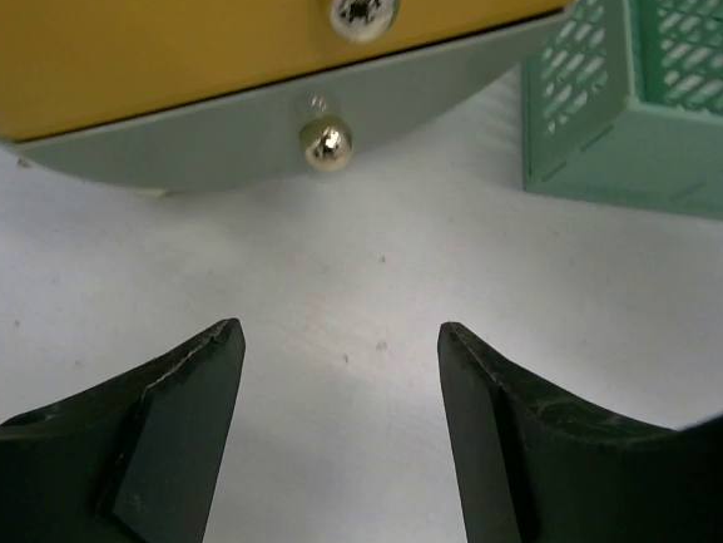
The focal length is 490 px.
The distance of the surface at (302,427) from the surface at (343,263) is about 3 inches.
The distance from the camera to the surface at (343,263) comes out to 10 inches.
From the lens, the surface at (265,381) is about 9 inches away.
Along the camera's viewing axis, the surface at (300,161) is 8 inches out.
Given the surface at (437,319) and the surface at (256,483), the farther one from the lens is the surface at (437,319).
